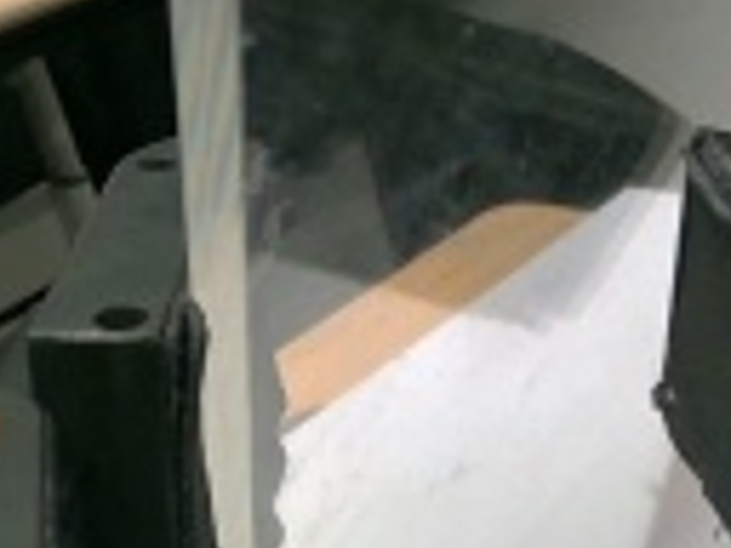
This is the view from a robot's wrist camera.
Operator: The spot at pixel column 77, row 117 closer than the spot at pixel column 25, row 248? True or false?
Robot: False.
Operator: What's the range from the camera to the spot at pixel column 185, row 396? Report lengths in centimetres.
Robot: 8.4 cm.
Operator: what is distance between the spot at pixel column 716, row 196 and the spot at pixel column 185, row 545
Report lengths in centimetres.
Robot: 5.4 cm.
